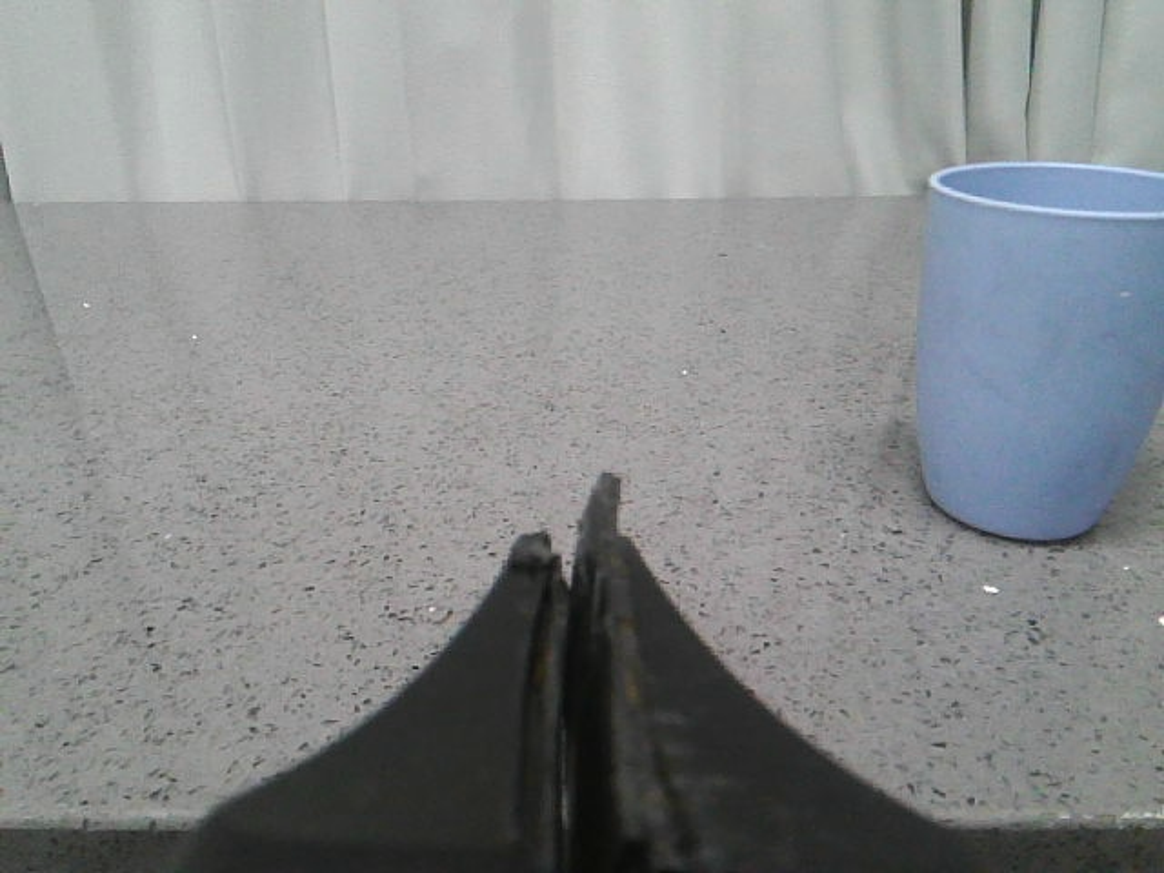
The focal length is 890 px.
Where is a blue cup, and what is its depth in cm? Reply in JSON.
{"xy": [1041, 313], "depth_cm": 24.2}
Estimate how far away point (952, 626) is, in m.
0.244
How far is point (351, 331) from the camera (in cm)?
47.2
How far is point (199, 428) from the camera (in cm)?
36.5
